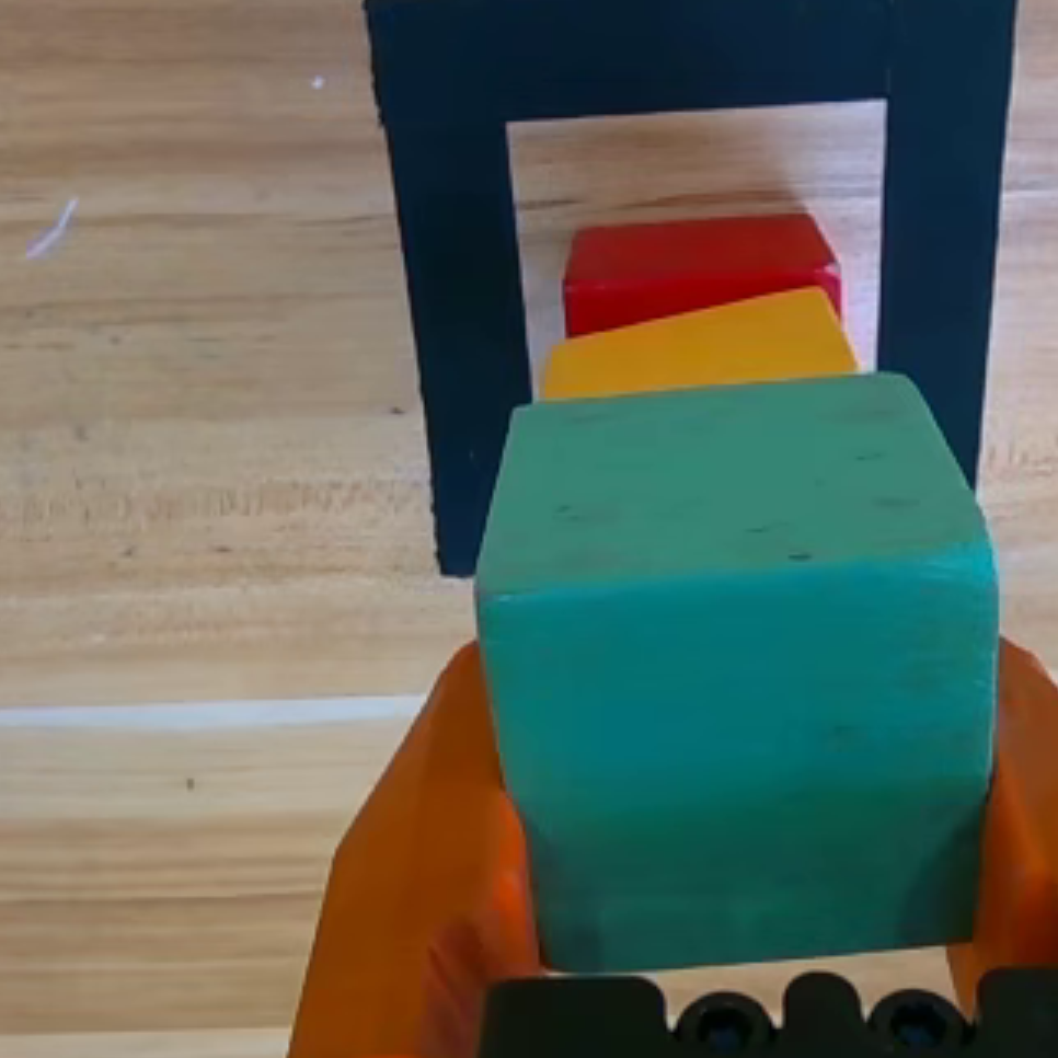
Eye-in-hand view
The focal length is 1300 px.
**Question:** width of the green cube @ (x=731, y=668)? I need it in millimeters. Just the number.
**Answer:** 42

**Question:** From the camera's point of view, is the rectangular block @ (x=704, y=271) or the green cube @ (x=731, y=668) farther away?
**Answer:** rectangular block

